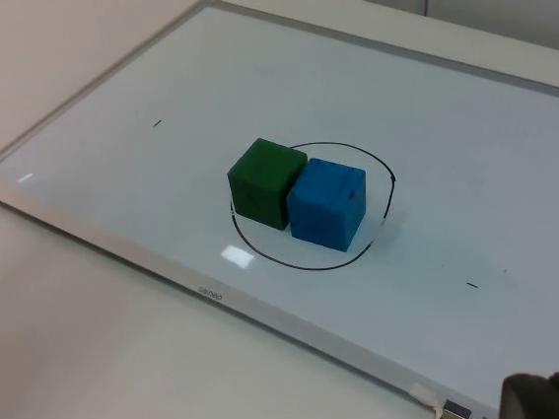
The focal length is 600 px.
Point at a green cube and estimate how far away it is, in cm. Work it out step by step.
Location: (261, 177)
Endpoints: (251, 218), (275, 144)
Span in pixels = √((275 - 251)² + (218 - 144)²) = 78 px
Physical span ≈ 6.7 cm
Depth = focal length · physical span / span in pixels = 600 · 6.7 / 78 = 51.5 cm
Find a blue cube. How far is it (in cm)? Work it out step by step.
Location: (327, 196)
Endpoints: (316, 243), (336, 164)
Span in pixels = √((336 - 316)² + (243 - 164)²) = 81 px
Physical span ≈ 6.8 cm
Depth = focal length · physical span / span in pixels = 600 · 6.8 / 81 = 50.4 cm
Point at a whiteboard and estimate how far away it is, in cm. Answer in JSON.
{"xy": [491, 276], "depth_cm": 48.0}
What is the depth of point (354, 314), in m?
0.462
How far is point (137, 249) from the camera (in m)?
0.516
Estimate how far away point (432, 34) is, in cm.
72.5
